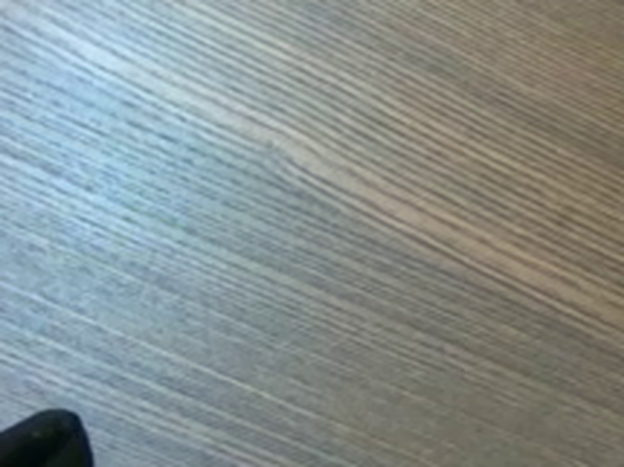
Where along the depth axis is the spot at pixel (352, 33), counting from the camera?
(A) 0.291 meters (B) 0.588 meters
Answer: (A)
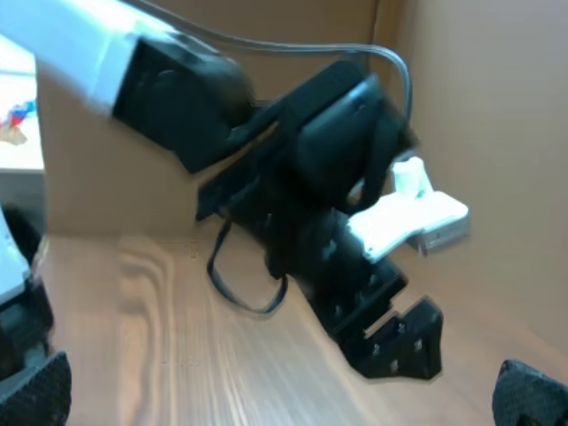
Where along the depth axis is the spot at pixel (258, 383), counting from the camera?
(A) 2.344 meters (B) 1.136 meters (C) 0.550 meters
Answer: (C)
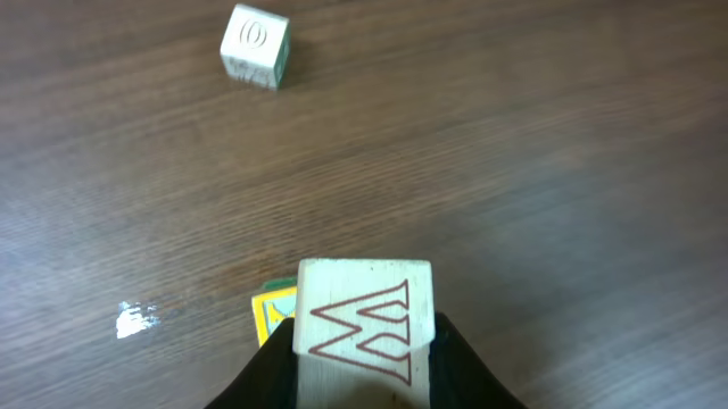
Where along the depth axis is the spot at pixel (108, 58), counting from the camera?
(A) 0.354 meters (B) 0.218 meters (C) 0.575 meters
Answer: (B)
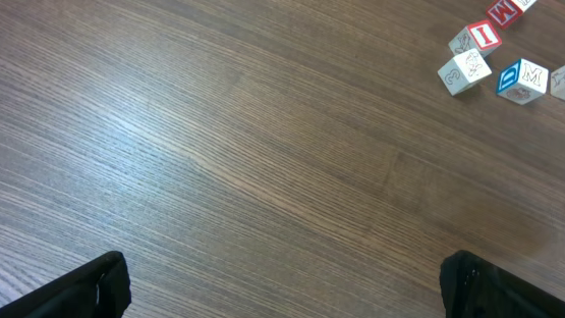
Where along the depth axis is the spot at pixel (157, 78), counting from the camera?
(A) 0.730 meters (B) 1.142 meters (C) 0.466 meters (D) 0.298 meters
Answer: (D)
